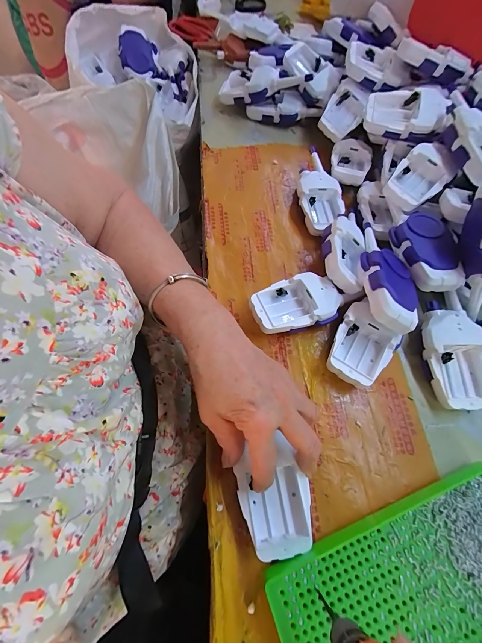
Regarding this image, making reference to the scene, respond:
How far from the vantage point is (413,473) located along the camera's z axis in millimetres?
278

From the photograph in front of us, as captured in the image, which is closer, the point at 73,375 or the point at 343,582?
the point at 73,375

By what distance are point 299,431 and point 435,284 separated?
24.0 cm

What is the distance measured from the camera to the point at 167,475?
260 millimetres

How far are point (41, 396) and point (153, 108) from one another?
1.514ft

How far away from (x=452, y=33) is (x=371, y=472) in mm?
607

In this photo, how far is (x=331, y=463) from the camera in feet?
0.914

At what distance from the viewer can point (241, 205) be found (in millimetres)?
426

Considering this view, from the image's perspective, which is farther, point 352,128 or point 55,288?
point 352,128

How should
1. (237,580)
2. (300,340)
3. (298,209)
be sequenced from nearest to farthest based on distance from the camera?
(237,580), (300,340), (298,209)

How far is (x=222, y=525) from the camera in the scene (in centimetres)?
25.3

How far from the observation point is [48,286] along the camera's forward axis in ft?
0.523

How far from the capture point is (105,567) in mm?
200

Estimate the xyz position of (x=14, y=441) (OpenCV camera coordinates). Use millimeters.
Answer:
(-109, 58, 133)

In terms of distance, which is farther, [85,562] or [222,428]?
[222,428]

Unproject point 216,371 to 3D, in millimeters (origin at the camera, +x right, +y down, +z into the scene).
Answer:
(-19, 39, 214)

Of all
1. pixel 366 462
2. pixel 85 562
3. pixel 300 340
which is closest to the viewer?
pixel 85 562

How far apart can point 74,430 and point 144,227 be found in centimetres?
20.6

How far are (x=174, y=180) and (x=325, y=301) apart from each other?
12.71 inches

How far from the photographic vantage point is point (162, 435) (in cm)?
26.6

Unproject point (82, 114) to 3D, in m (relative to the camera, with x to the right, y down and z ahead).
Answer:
(-0.251, -0.327, 0.439)

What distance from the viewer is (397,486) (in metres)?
0.271

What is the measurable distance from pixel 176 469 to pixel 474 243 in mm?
394
